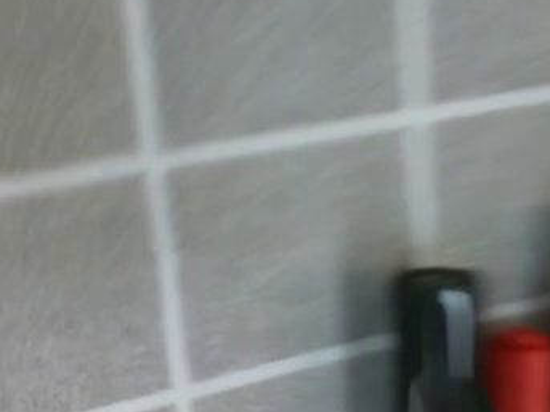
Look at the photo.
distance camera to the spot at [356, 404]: 0.179 m
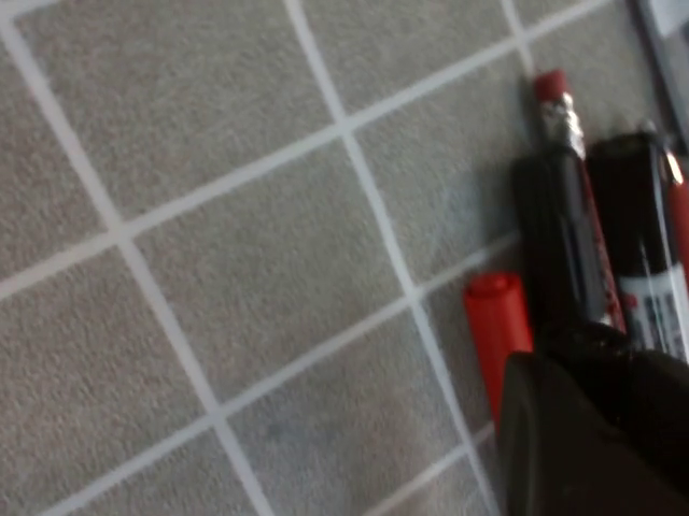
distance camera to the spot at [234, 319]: 0.127 m
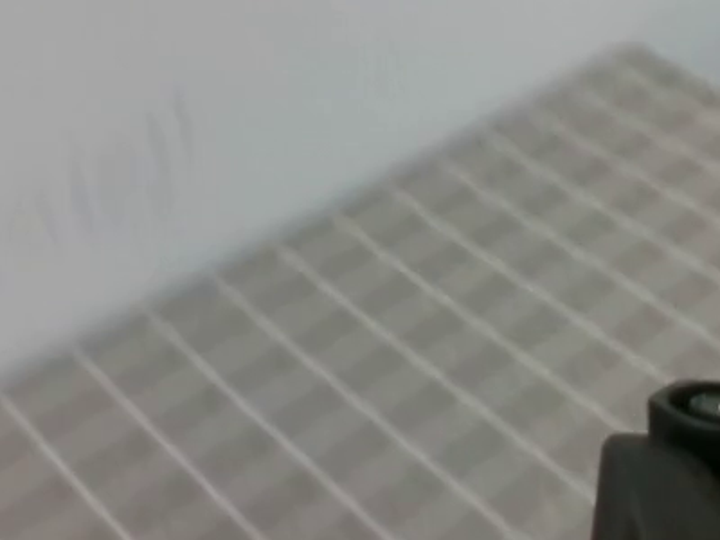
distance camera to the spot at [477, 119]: 0.748 m
